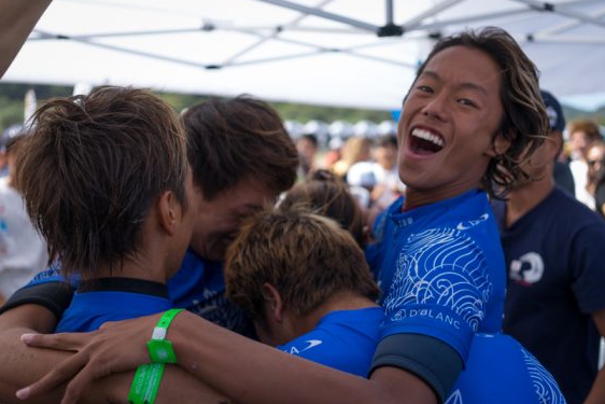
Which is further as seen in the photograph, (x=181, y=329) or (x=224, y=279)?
(x=224, y=279)

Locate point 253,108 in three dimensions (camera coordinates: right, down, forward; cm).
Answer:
(-14, -27, 201)

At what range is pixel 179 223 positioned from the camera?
144 cm

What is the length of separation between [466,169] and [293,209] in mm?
459

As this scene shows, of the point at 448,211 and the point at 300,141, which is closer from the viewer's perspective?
the point at 448,211

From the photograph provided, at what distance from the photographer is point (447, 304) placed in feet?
4.22

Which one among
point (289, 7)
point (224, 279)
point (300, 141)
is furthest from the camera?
point (300, 141)

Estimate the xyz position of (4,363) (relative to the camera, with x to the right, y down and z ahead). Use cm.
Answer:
(-57, 31, 133)

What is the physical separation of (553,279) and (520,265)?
150mm

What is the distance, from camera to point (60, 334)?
50.8 inches

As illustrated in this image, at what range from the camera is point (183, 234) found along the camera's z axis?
1470 mm

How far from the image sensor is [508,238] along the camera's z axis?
2.84 metres

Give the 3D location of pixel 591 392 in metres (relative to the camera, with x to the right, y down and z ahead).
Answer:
(1.01, 0.67, 2.43)

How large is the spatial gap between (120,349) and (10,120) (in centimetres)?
2676

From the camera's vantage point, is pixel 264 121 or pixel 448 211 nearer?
pixel 448 211

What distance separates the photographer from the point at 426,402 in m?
1.18

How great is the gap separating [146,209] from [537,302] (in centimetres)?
181

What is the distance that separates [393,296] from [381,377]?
9.7 inches

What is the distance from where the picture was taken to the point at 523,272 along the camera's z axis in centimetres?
269

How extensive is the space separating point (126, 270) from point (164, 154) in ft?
0.80

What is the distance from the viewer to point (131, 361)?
1182 millimetres

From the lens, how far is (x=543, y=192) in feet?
9.17

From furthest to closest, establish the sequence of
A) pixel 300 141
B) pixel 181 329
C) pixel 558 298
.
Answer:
pixel 300 141 → pixel 558 298 → pixel 181 329
